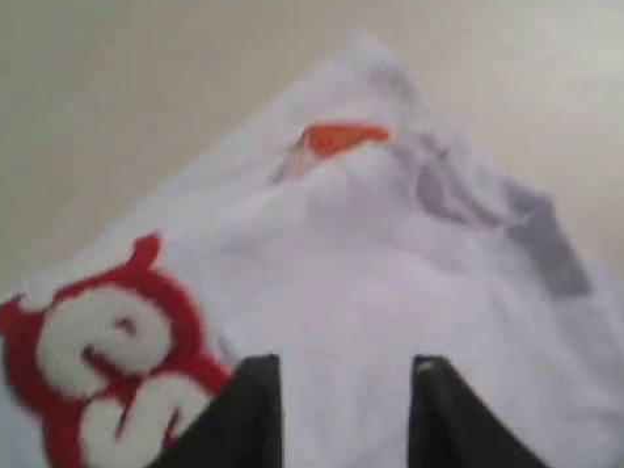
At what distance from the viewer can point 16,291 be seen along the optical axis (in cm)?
28.8

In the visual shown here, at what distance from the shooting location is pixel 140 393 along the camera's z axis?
0.278m

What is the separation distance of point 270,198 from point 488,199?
0.112m

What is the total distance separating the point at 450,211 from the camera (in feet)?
1.076

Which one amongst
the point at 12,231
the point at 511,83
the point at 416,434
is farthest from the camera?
the point at 511,83

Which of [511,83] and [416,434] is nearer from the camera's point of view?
[416,434]

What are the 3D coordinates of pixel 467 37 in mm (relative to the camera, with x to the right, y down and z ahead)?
(90, -114, 371)

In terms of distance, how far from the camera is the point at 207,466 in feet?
0.262

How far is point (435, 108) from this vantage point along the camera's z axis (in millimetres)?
349

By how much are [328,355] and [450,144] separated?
0.421 feet

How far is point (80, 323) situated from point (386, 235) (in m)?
0.147

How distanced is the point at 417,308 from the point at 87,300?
0.151 m

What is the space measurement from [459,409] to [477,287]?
231 mm

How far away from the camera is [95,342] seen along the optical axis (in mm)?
281

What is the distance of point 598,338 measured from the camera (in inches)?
12.33

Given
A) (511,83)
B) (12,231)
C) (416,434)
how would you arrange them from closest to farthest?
(416,434), (12,231), (511,83)

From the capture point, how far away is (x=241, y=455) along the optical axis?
83 mm

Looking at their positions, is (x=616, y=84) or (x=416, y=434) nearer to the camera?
(x=416, y=434)

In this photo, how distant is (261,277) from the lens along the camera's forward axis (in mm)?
308

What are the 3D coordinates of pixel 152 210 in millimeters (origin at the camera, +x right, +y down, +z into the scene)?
(-76, -11, 313)

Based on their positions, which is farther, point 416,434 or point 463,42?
point 463,42

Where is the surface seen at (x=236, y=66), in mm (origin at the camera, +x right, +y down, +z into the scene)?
(-41, -91, 354)

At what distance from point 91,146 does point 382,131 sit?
146 mm
